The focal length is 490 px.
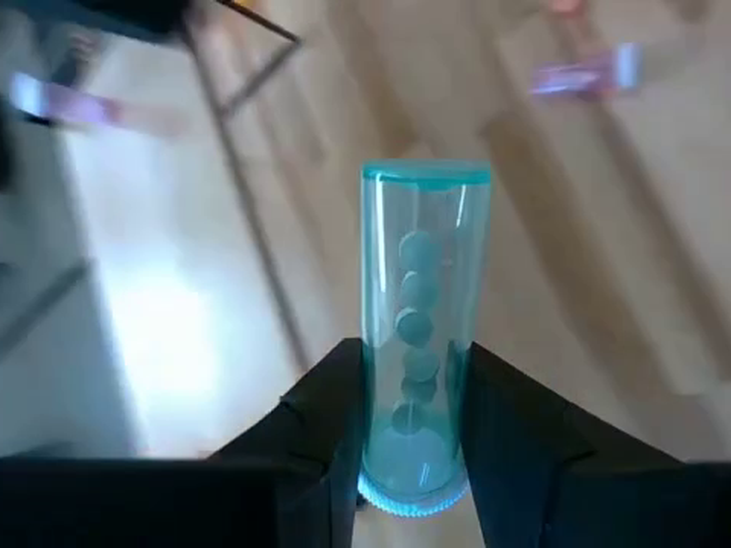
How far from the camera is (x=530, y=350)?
366 mm

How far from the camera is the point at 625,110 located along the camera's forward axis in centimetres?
32.3

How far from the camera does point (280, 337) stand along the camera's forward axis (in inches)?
17.70

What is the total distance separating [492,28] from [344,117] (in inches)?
5.95

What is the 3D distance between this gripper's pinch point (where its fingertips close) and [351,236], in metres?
0.356

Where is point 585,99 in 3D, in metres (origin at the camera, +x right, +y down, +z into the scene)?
(0.152, -0.120, 0.337)

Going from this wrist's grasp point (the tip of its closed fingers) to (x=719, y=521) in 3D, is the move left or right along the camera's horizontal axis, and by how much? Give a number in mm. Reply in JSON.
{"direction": "right", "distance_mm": 16}

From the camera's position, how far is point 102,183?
0.453 metres

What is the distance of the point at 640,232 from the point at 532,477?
0.304m

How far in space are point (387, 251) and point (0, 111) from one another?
148.31 inches

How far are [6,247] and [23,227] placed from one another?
11.17 inches

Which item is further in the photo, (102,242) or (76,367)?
(76,367)

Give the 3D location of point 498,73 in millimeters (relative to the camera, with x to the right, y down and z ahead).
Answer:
(101, -152, 373)

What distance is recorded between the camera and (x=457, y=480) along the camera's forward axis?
98 millimetres

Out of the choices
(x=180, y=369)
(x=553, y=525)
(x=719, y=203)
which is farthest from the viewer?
(x=180, y=369)

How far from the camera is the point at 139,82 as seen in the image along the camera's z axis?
459 millimetres

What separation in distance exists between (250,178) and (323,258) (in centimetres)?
11.1

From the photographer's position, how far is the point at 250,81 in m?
0.536

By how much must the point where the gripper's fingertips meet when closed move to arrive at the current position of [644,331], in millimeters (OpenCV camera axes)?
(173, 18, 212)

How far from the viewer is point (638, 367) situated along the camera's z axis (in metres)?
0.324

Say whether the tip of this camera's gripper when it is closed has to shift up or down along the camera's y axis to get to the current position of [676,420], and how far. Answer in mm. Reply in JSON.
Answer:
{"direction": "down", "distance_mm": 75}

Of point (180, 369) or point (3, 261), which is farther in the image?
point (3, 261)

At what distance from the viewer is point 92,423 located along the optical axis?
255.8 cm

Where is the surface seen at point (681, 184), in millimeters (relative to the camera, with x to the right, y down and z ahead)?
(199, -56, 306)

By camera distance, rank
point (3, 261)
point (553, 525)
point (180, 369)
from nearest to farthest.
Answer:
point (553, 525), point (180, 369), point (3, 261)

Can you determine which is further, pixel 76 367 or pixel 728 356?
pixel 76 367

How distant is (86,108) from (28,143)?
10.107ft
